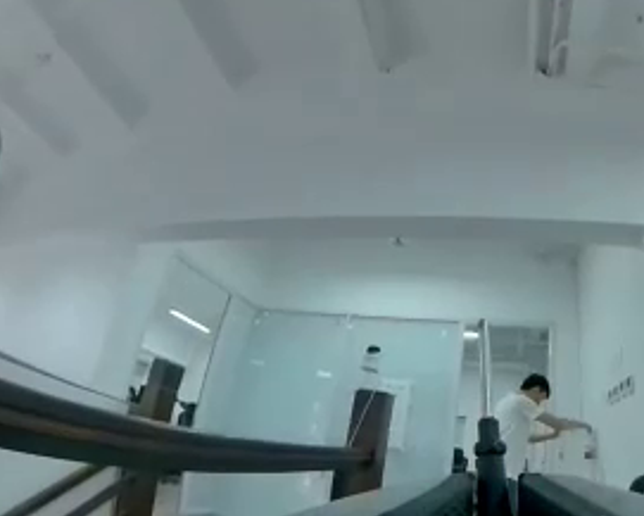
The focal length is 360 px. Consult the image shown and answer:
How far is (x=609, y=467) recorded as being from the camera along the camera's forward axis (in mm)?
1514

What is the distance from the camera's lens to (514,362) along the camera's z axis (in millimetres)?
3658

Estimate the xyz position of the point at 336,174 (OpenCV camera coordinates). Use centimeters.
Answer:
(7.8, -54.5, 246.4)

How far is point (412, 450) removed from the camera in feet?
10.69

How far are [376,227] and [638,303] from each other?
63.62 inches

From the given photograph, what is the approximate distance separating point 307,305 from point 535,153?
10.986 ft

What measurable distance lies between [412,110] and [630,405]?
2.47 meters

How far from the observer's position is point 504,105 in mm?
2217

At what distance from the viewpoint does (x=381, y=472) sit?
4.802 ft

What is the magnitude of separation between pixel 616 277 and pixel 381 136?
1.94m

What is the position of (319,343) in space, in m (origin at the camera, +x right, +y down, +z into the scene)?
(-0.056, 0.984, 4.298)

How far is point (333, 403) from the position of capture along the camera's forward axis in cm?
383.6

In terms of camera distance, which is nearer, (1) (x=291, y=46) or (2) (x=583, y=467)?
(2) (x=583, y=467)

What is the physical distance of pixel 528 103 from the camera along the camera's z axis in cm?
214.7

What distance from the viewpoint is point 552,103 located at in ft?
6.79

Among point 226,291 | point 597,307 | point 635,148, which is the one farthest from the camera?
point 226,291

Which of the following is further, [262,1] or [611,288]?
[262,1]

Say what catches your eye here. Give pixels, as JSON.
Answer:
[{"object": "distant person", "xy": [531, 410]}]
